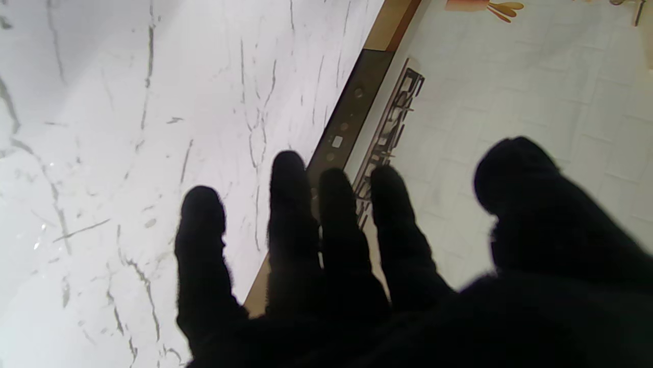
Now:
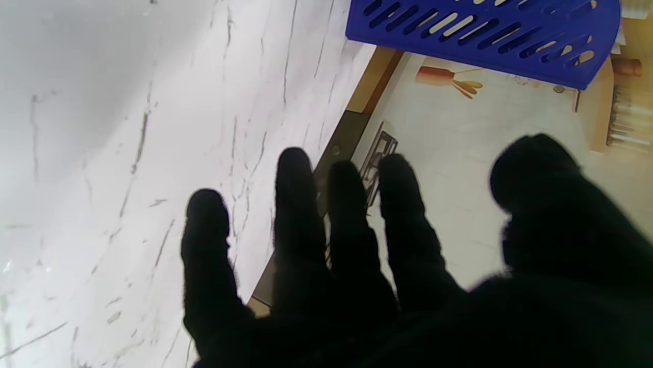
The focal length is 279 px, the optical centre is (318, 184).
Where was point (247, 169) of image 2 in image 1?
[259, 98]
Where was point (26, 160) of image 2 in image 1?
[51, 62]
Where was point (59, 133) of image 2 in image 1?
[75, 39]
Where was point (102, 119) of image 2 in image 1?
[110, 29]
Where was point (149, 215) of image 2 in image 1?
[168, 133]
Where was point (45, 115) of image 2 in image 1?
[59, 19]
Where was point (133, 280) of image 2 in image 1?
[163, 192]
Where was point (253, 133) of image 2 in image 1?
[263, 61]
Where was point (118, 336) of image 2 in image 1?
[157, 240]
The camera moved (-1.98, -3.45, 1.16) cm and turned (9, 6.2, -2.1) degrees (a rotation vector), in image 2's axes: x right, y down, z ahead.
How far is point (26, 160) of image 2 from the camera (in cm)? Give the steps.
Same point in image 1: (51, 62)
Lens distortion: small
Corrected for the turn = (51, 62) rotated by (-9, -6.2, 2.1) degrees = (10, 90)
Disparity in y = 90 - 160 = -70 px
Pixels from centre = 90 - 184 = -94 px
Depth = (focal length × move down - pixels from centre × move ahead) / disparity = (279 × (-3.45) - (-94) × 1.16) / (-70) = (-962.55 - (-109.04)) / (-70) = -853.51 / (-70) = 12.2 cm
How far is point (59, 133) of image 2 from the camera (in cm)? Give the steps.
Same point in image 1: (75, 39)
Lens distortion: small
Corrected for the turn = (75, 39) rotated by (-9, -6.2, 2.1) degrees = (42, 70)
Disparity in y = 70 - 133 = -63 px
Pixels from centre = 70 - 184 = -114 px
Depth = (focal length × move down - pixels from centre × move ahead) / disparity = (279 × (-3.45) - (-114) × 1.16) / (-63) = (-962.55 - (-132.24)) / (-63) = -830.31 / (-63) = 13.2 cm
